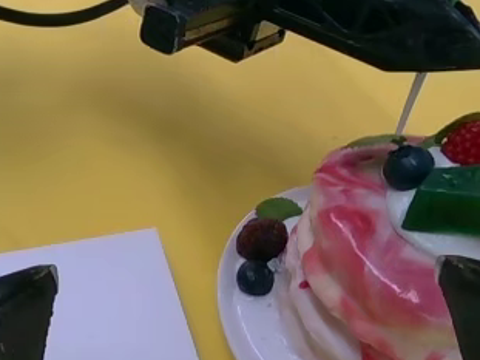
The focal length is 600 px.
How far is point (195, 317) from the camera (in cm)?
22.6
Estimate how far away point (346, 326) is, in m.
0.187
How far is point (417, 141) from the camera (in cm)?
19.2
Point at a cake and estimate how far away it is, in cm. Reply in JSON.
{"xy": [419, 257], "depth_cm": 16.7}
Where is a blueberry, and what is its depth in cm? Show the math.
Pixel: (408, 169)
Edges: (388, 185), (424, 149)
Size in the image = √((424 - 388)² + (185 - 149)²) = 51 px
Actual size ≈ 1.4 cm
Distance = focal length × actual size / size in the image = 600 × 1.4 / 51 = 16.5 cm
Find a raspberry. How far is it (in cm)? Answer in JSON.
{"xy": [477, 147], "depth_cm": 17.3}
